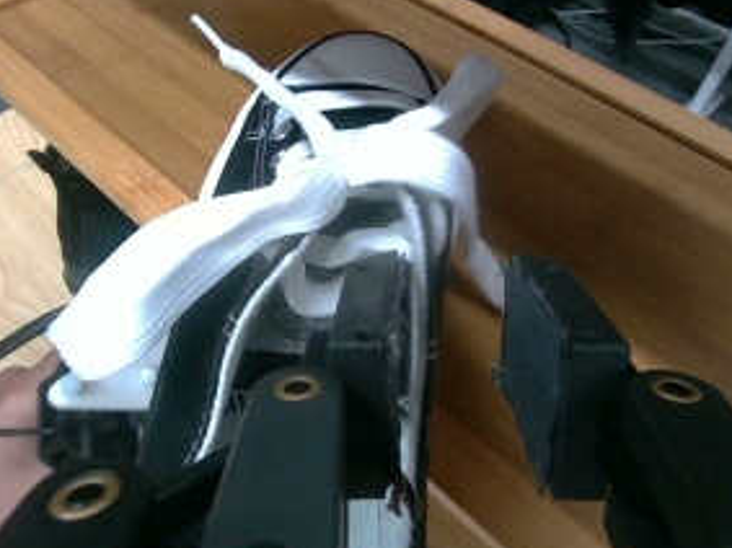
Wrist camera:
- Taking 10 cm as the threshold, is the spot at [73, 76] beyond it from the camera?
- yes
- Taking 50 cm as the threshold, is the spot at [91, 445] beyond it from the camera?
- no
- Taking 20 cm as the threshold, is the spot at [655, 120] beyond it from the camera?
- yes
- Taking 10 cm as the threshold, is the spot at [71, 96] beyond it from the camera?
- yes
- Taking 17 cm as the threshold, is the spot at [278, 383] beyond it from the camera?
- no
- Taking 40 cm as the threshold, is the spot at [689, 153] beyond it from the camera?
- no
